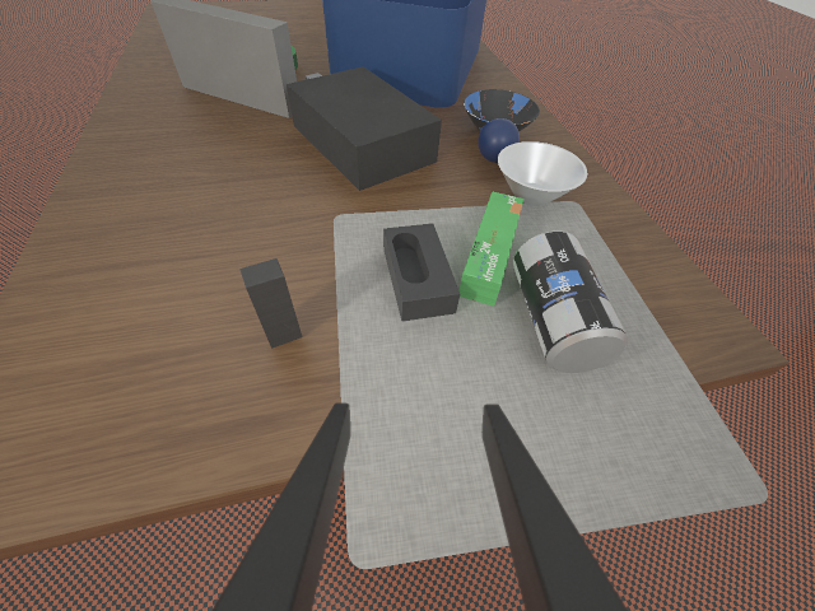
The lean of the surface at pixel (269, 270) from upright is 90°.
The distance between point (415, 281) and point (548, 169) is 26.4 cm.
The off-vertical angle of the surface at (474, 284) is 1°.
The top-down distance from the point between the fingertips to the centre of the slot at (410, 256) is 23.4 cm.
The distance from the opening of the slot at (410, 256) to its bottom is 2.2 cm.
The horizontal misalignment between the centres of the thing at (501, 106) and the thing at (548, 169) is 16.8 cm.
